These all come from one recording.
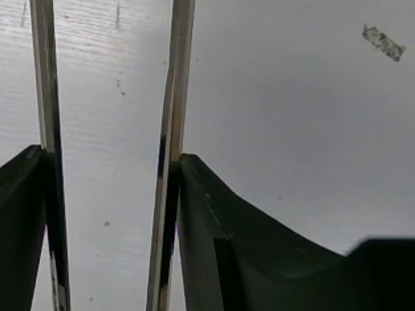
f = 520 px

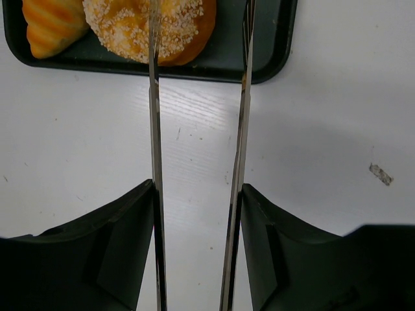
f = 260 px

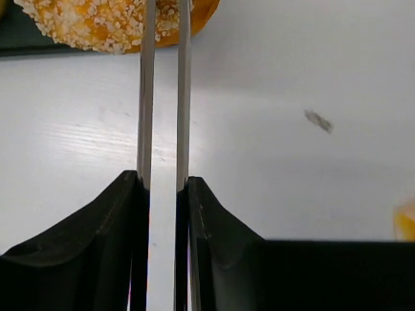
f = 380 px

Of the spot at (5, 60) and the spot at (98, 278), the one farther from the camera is the spot at (5, 60).
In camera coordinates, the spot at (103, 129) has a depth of 0.42 metres.
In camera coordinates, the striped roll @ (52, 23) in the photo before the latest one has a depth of 0.28 metres.
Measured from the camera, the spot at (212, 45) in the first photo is 0.34 metres away.
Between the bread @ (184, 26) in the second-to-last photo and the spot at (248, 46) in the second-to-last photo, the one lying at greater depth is the spot at (248, 46) in the second-to-last photo.
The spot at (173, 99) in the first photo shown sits 0.35 metres from the camera.
